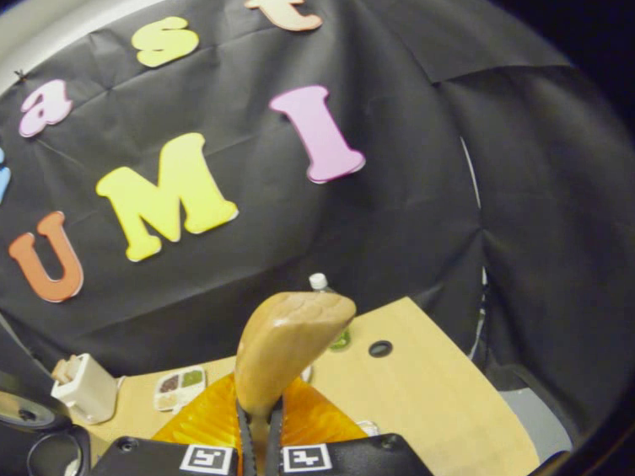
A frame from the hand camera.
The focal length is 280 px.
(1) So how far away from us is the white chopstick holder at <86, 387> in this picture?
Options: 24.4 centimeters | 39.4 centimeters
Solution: 39.4 centimeters
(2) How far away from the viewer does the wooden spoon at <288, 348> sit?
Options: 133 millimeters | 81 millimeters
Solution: 81 millimeters
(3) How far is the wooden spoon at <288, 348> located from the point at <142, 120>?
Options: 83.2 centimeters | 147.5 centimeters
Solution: 83.2 centimeters
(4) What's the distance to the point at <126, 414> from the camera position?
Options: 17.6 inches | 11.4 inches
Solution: 17.6 inches
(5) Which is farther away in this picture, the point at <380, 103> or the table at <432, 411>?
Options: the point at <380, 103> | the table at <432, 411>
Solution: the point at <380, 103>
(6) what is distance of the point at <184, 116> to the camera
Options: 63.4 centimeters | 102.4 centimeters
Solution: 63.4 centimeters
